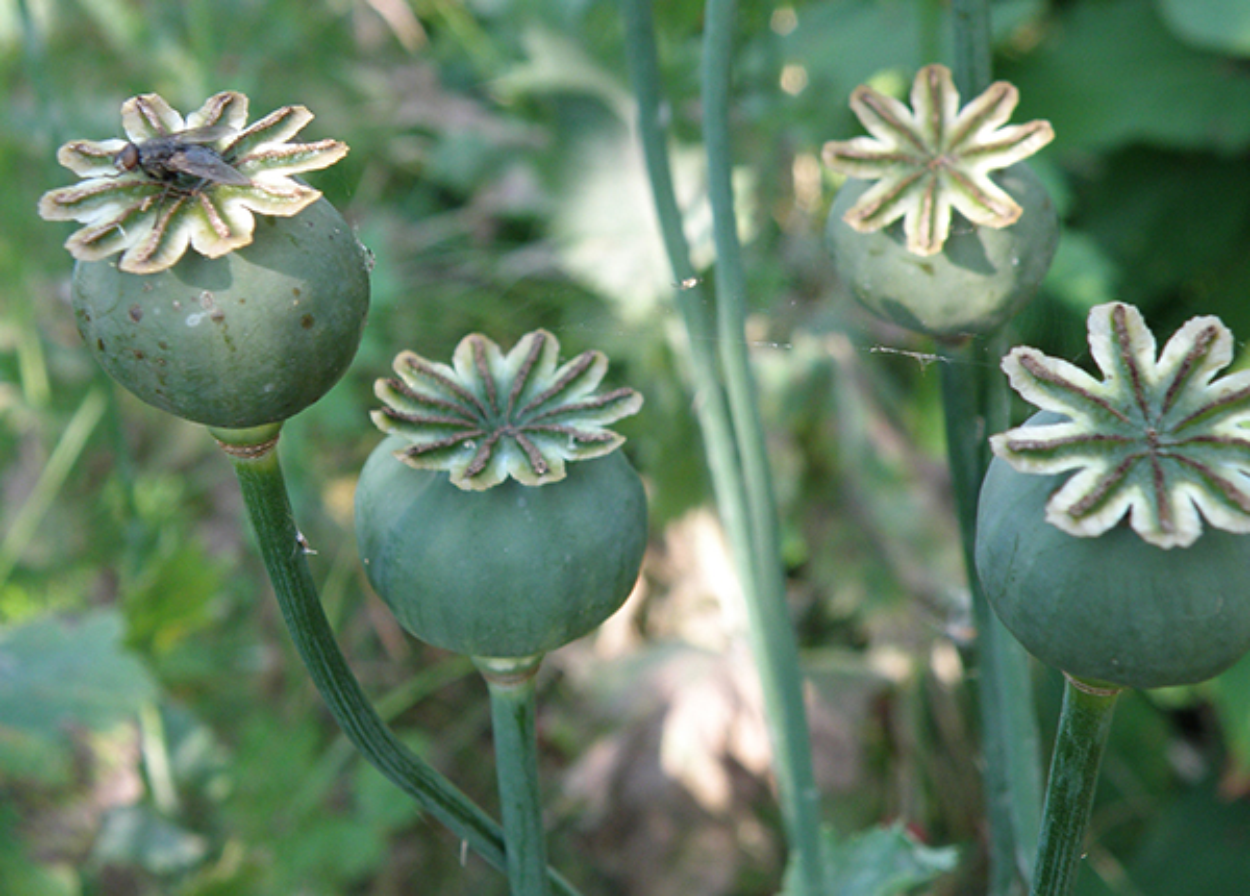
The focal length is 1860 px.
the fly physical width (cm): 0.5
longest extent of the fly (cm): 1.2
the star-shaped stigma disc at (184, 180) observed depth (cm): 16.1
